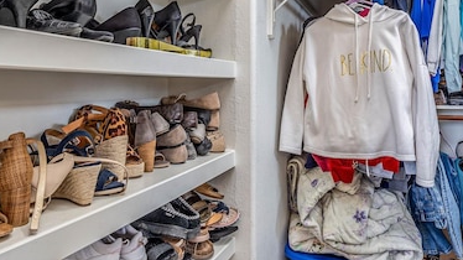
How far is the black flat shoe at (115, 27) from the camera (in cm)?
90.1
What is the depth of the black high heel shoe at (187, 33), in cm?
123.3
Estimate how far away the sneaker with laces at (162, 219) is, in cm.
102.2
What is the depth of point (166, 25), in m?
1.13
